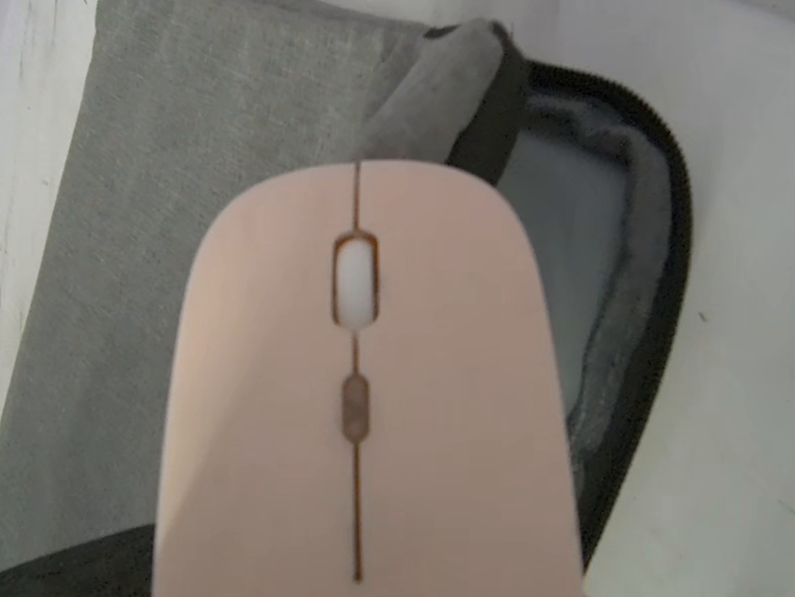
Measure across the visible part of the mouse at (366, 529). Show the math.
True span ≈ 5.4 cm
Edges: (156, 531), (578, 528)
Span in the image = √((578 − 156)² + (531 − 528)²) = 422 px
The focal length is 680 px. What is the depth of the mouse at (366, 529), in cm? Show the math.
Distance from the camera = focal length × true span ÷ span in the image = 680 × 5.4 ÷ 422 = 8.7 cm
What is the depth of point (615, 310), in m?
0.189
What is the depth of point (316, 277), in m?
0.094
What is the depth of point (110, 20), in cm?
32.8
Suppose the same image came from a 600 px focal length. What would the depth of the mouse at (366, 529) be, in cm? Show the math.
Distance from the camera = focal length × true span ÷ span in the image = 600 × 5.4 ÷ 422 = 7.7 cm
